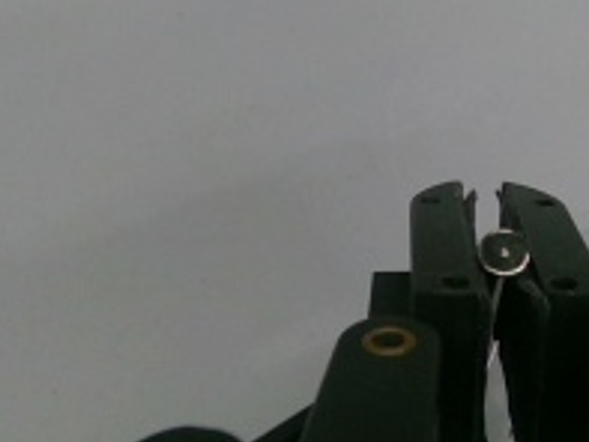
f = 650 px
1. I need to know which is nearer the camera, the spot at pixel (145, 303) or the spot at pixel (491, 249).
the spot at pixel (491, 249)
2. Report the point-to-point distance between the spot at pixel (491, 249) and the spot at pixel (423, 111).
3 in
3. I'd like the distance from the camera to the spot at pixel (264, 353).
6 in
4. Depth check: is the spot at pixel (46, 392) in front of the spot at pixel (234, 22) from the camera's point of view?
yes
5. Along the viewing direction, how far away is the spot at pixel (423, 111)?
6 in
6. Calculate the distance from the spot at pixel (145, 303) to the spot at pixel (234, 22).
3 in
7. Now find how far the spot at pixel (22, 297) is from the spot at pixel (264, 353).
2 in
